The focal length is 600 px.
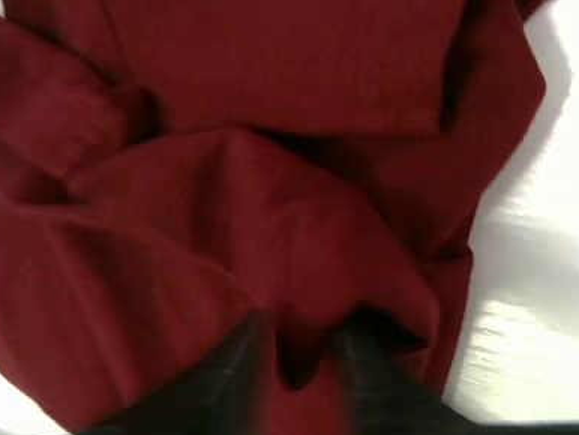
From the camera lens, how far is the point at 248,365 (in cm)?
12.2

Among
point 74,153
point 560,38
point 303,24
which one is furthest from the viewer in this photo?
point 74,153

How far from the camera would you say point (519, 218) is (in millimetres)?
160

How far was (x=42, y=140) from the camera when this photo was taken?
21.5 cm

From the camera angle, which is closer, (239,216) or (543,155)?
(543,155)

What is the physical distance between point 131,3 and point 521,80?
0.425 ft

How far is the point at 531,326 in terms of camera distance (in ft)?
0.535

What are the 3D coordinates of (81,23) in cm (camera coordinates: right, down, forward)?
(-7.3, -6.9, 21.7)

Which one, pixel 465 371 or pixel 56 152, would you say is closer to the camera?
pixel 465 371

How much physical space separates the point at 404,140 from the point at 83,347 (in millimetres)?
165

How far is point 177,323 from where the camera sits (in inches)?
8.57

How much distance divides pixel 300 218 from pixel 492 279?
5.9 centimetres

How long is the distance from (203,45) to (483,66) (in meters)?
0.088

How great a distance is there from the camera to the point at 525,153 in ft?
0.513

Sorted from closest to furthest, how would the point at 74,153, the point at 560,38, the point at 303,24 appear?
the point at 560,38, the point at 303,24, the point at 74,153

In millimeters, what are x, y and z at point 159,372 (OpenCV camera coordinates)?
(-49, 58, 223)

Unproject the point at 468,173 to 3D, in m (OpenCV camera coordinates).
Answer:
(0.047, -0.012, 0.153)

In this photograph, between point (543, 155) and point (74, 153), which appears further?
point (74, 153)

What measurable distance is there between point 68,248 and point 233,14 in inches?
4.32

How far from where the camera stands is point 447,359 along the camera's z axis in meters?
0.166

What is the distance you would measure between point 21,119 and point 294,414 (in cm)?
14.3

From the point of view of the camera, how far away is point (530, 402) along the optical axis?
0.549 ft

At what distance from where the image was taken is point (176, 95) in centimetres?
20.1
